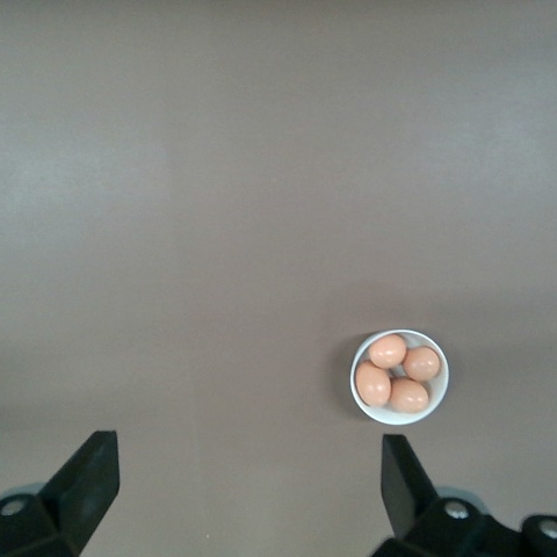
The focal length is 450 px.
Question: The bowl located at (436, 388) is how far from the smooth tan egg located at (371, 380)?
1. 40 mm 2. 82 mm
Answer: 2. 82 mm

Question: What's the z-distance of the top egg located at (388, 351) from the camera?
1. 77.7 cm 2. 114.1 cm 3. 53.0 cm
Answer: 3. 53.0 cm

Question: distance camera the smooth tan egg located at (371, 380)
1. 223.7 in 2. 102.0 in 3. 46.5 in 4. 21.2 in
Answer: 4. 21.2 in

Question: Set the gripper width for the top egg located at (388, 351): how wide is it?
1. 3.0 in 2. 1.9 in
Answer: 2. 1.9 in

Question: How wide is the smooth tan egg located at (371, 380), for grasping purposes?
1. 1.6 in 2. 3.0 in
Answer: 1. 1.6 in

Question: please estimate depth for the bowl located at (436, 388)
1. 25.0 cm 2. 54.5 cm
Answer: 2. 54.5 cm

